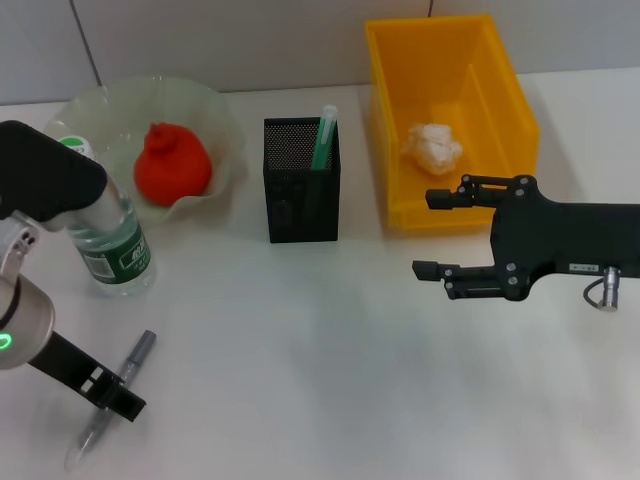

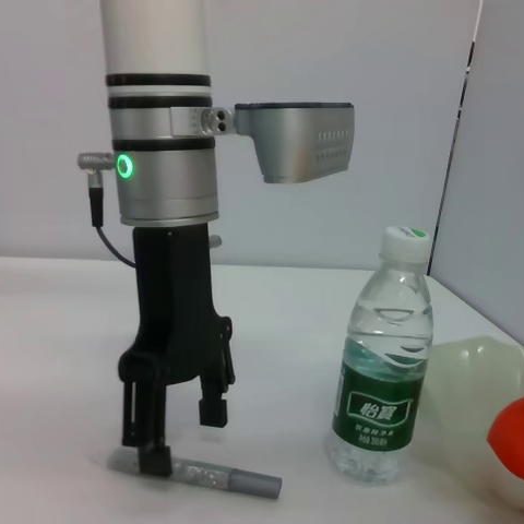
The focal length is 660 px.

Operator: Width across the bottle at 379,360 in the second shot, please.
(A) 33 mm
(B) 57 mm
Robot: B
